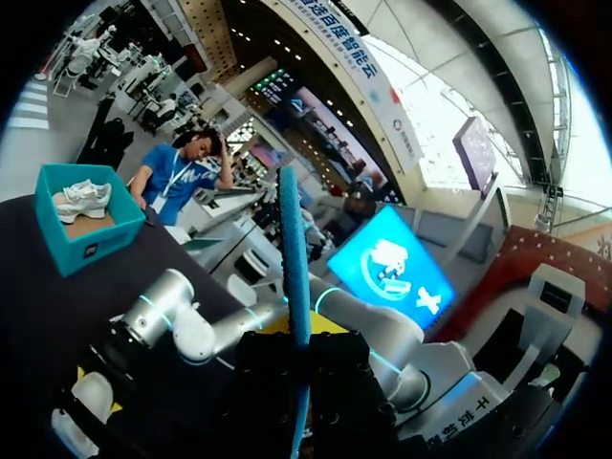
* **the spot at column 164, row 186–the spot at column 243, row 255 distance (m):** 2.02
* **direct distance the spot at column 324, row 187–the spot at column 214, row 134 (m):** 5.79
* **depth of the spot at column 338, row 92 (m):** 5.66
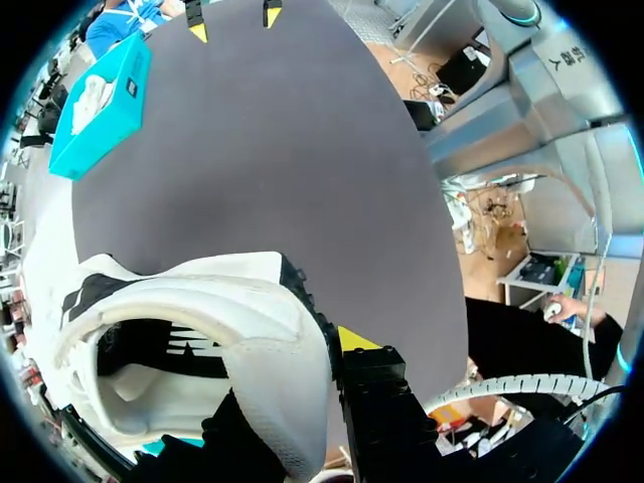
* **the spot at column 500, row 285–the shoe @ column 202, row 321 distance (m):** 2.25
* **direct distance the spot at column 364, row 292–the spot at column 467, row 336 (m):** 0.38
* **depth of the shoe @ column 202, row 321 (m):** 0.06
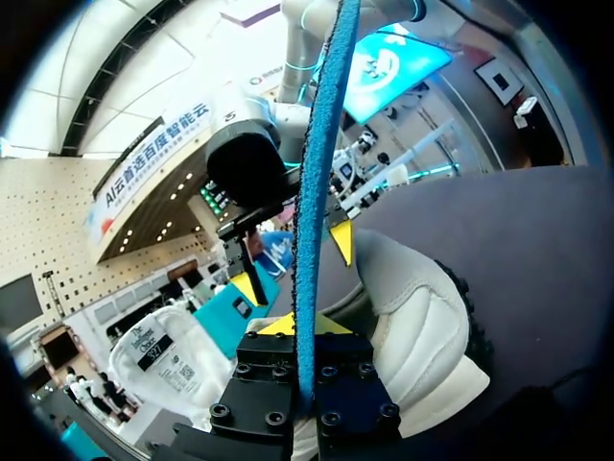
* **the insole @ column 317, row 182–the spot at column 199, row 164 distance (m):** 7.64
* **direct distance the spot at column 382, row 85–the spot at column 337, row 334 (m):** 1.58
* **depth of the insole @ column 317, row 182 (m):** 0.05
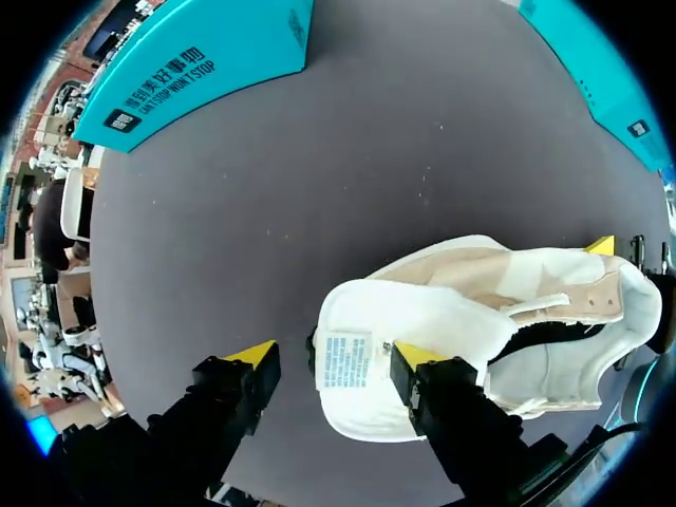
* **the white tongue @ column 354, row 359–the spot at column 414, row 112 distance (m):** 0.19
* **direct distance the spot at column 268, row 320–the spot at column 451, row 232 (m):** 0.17
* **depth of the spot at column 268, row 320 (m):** 0.18
